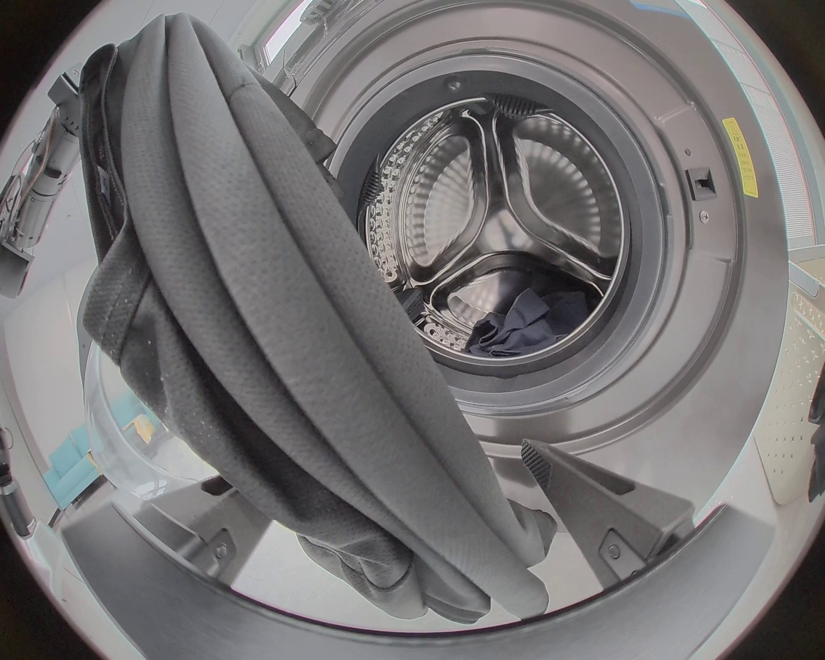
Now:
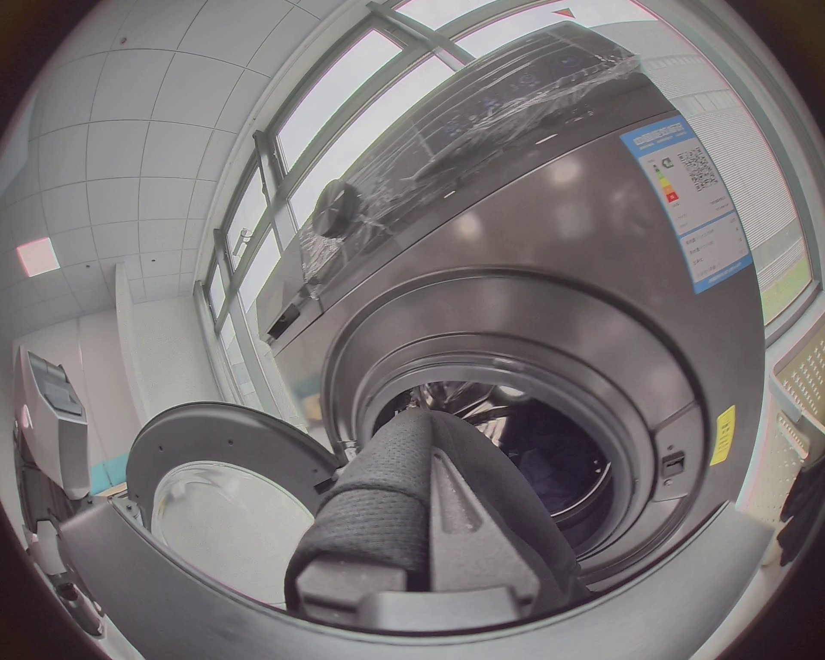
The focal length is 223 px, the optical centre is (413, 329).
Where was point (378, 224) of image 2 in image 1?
out of view
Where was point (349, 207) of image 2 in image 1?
out of view
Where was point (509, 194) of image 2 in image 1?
out of view
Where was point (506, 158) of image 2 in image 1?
out of view
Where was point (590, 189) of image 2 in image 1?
out of view
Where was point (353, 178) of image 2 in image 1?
out of view
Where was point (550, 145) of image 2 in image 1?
out of view
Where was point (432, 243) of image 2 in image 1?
out of view
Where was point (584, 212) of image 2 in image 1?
out of view
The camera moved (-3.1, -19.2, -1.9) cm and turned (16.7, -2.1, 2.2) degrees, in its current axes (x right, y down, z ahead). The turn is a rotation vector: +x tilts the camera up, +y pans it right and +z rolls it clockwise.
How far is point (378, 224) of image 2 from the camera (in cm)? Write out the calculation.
Match in image 1: out of view, so can't triangulate
Depth ~ 17.7 cm
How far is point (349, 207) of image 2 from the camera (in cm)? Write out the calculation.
Match in image 1: out of view, so can't triangulate
Depth ~ 18.8 cm
